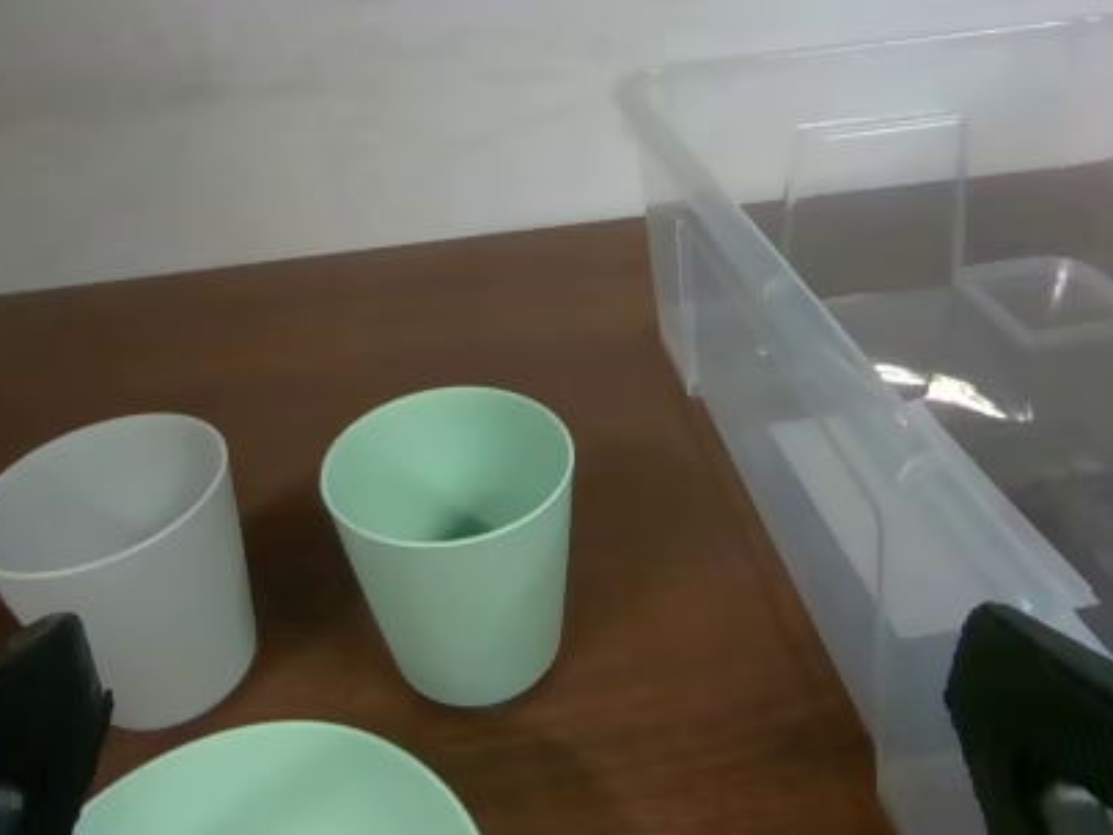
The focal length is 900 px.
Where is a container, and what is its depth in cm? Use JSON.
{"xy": [1031, 243], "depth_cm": 45.8}
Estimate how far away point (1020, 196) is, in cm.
44.5
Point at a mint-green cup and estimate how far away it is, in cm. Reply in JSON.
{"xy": [452, 465], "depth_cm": 31.5}
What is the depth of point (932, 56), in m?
0.409
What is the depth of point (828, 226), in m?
0.441
